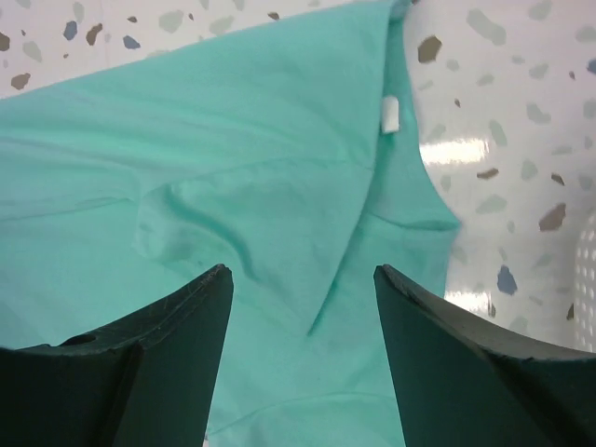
**sideways move needed to align with the teal fabric at pixel (233, 149)? (Unit: inches)**
left by 2.2 inches

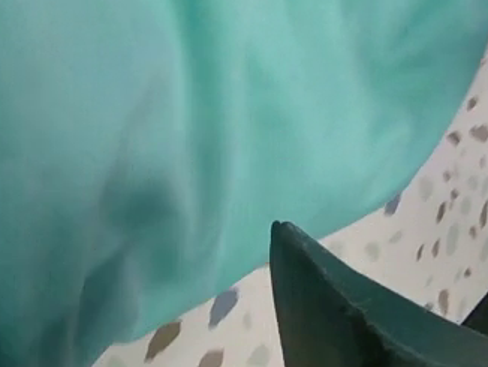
**sideways move needed to align with the teal fabric at pixel (163, 14)? (Unit: inches)**
right by 0.2 inches

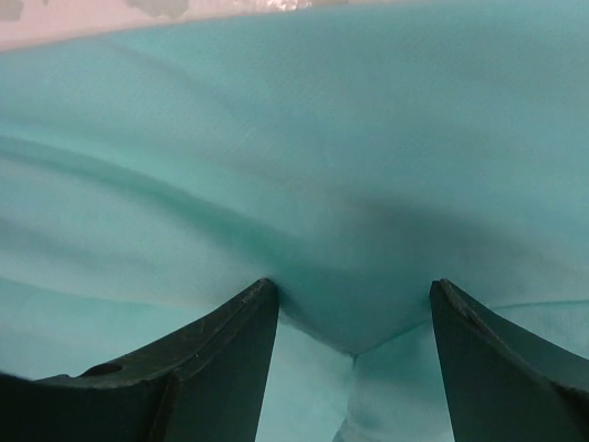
**sideways move needed to align with the teal fabric at pixel (501, 143)? (Unit: inches)**
right by 1.8 inches

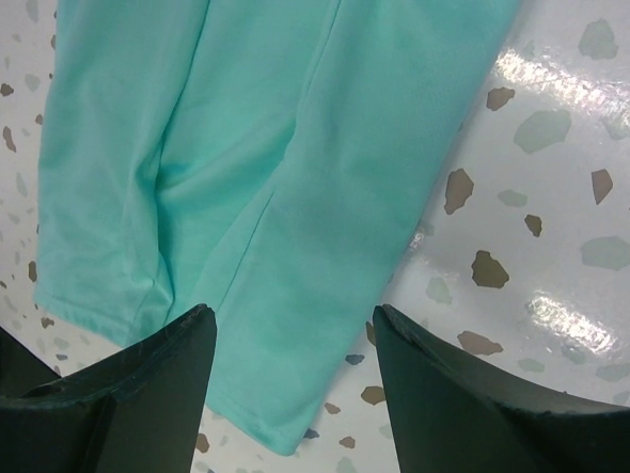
**sideways move needed to align with the teal fabric at pixel (243, 152)? (Unit: inches)**
left by 1.1 inches

